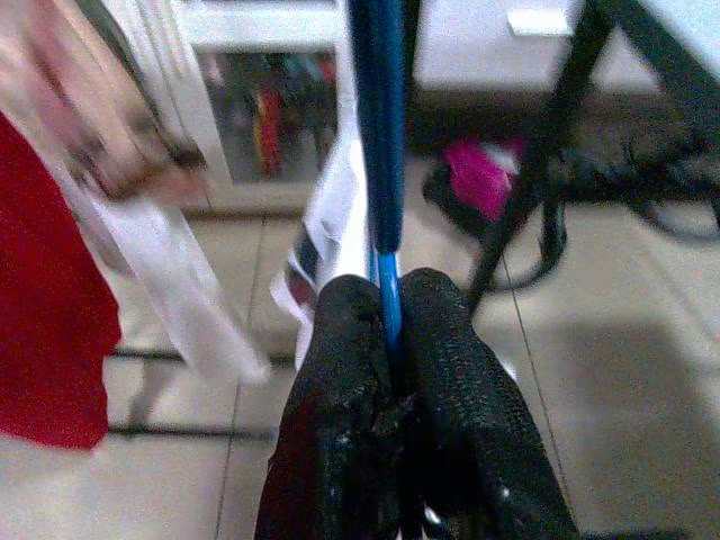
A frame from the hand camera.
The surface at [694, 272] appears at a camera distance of 101.8 centimeters.
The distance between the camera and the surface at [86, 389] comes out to 63.4 centimeters.
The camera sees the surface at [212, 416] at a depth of 79.2 centimeters.
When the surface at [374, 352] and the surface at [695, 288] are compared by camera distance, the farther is the surface at [695, 288].
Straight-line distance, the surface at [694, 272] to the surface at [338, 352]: 121.2 centimeters.
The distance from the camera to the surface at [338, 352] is 6.7 centimeters.
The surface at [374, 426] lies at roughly 5.9 centimeters from the camera.
